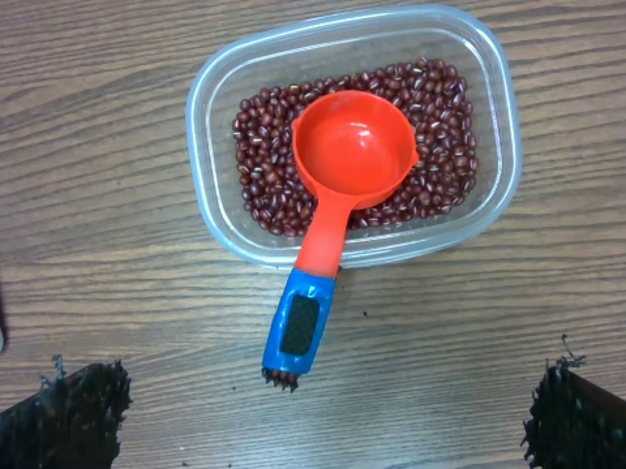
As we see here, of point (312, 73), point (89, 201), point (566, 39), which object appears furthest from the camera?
point (89, 201)

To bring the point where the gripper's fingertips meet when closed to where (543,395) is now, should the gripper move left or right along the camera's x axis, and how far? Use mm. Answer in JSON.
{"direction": "right", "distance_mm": 48}

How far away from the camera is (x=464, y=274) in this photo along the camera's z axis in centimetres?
27.0

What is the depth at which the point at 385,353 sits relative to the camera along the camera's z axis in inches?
10.95

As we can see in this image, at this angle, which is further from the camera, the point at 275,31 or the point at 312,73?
the point at 312,73

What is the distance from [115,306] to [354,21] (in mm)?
239

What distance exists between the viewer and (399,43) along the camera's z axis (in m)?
0.215

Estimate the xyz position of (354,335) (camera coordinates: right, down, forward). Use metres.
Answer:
(0.028, 0.067, 0.280)

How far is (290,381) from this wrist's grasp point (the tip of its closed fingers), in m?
0.097

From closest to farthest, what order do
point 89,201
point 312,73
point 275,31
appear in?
1. point 275,31
2. point 312,73
3. point 89,201

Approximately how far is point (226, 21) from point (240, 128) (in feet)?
0.294

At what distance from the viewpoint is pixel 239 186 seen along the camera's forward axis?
24.5cm

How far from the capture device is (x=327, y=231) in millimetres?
202

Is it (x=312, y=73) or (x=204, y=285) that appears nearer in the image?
(x=312, y=73)

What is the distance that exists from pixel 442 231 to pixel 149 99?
21.4 centimetres

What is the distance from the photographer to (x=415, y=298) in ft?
0.900

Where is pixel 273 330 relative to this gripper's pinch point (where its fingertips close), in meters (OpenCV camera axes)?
(-0.022, 0.009, 0.097)

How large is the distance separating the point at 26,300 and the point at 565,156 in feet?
1.235

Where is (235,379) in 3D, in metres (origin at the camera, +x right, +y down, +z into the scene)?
(-0.052, 0.099, 0.291)

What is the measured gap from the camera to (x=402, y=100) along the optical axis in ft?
0.772

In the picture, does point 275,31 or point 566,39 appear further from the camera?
point 566,39

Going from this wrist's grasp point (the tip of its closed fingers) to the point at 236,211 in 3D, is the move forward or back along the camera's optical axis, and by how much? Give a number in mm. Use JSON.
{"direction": "forward", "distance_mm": 137}

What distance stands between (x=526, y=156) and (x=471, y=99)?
7.0 cm

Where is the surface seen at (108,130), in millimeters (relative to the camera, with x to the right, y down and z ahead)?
(-139, -71, 294)

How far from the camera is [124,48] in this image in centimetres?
29.1

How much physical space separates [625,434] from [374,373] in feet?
0.726

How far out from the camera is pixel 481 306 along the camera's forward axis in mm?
270
